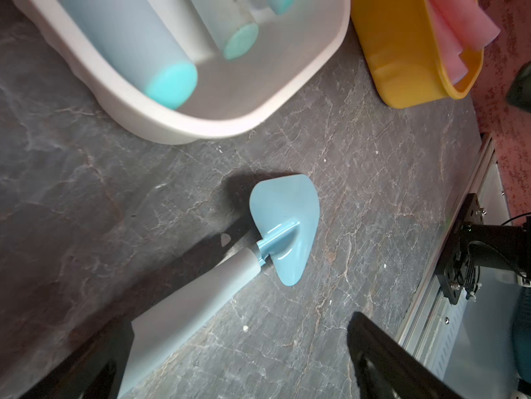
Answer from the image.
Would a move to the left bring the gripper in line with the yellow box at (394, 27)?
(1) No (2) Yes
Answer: 1
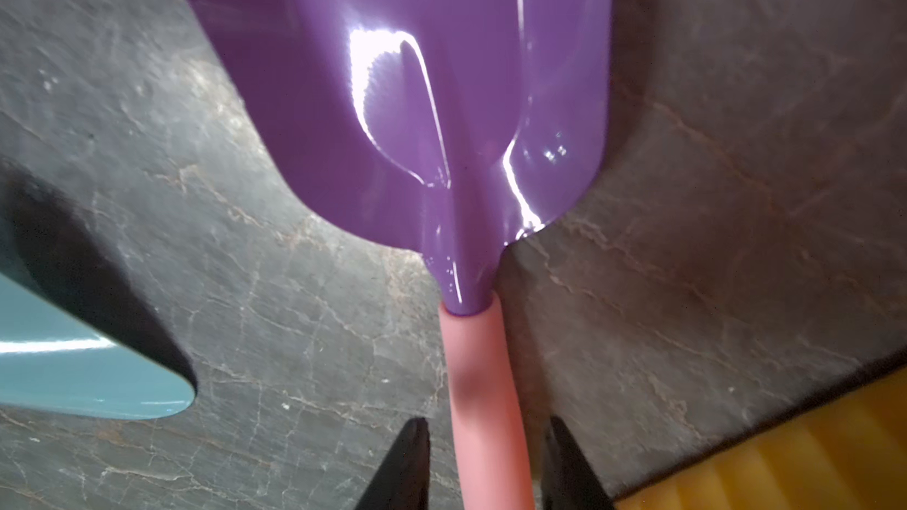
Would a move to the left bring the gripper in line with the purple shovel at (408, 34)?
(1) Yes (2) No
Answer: 1
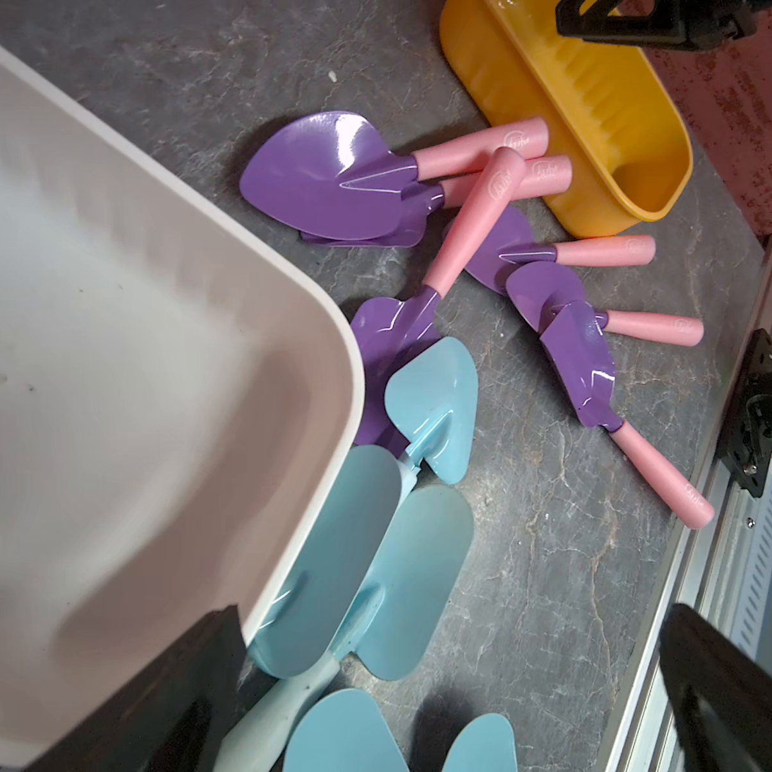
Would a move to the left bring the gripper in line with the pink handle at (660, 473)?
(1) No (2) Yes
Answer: 1
